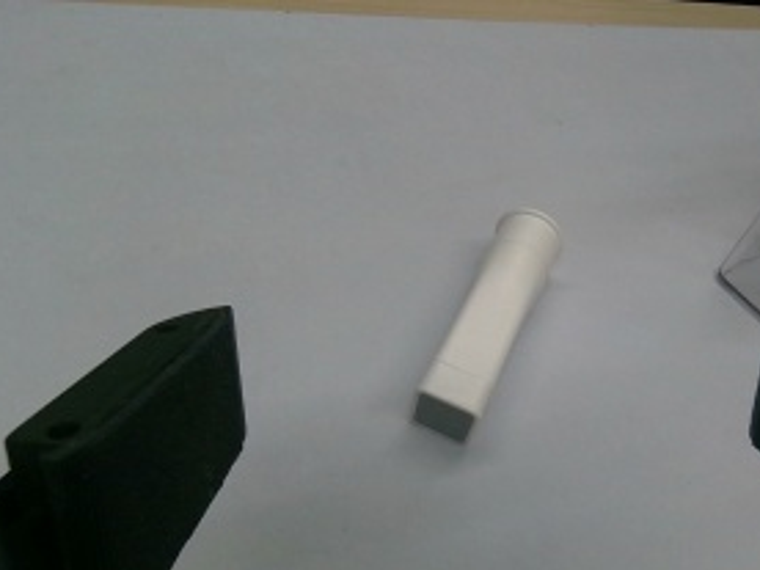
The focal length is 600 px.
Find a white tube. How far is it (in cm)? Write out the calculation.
Pixel: (461, 378)
Edge pixels: (461, 309), (515, 335)
Size in the image = √((515 − 461)² + (335 − 309)²) = 60 px
Actual size ≈ 1.9 cm
Distance from the camera = focal length × actual size / size in the image = 600 × 1.9 / 60 = 19.0 cm
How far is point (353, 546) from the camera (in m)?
0.158
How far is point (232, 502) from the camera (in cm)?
15.9
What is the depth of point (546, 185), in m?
0.278
